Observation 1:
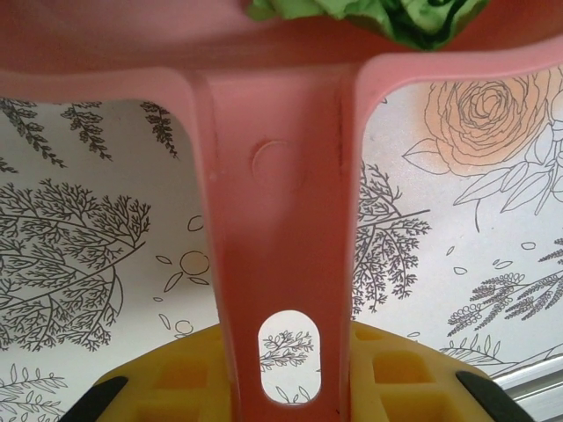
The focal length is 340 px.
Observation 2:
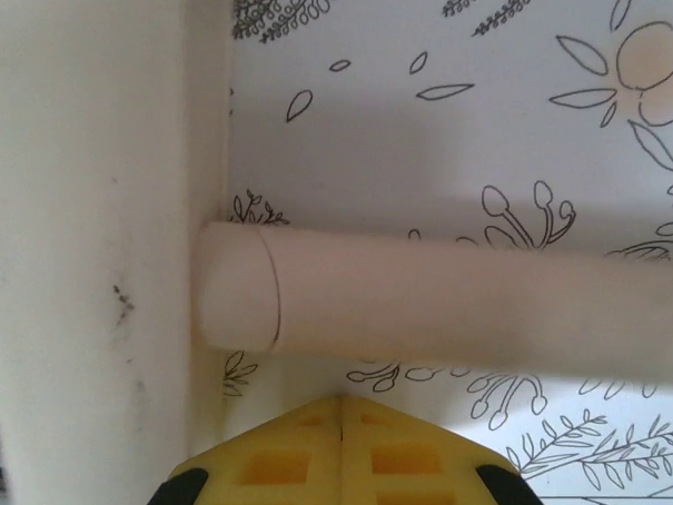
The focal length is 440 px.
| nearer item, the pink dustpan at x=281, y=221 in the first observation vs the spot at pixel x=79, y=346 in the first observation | pink dustpan at x=281, y=221 in the first observation |
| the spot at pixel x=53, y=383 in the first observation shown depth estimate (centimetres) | 12.0 |
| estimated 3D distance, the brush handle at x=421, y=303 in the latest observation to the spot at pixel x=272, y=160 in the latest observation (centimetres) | 3.5 |
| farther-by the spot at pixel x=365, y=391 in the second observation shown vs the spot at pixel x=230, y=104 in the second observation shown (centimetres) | 2.0 |
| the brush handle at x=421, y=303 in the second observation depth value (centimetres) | 6.0 |
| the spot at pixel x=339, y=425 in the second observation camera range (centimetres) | 8.0 |
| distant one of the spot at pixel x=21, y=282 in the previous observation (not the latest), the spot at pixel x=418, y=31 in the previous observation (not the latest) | spot at pixel x=21, y=282 in the previous observation (not the latest) |
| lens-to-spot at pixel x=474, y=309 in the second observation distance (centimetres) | 6.1 |
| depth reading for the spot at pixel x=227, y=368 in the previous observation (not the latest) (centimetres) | 6.7 |
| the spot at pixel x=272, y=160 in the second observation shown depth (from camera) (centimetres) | 7.4 |
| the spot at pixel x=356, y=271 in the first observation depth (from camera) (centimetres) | 11.5 |
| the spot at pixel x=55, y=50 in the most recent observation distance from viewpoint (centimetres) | 5.1 |
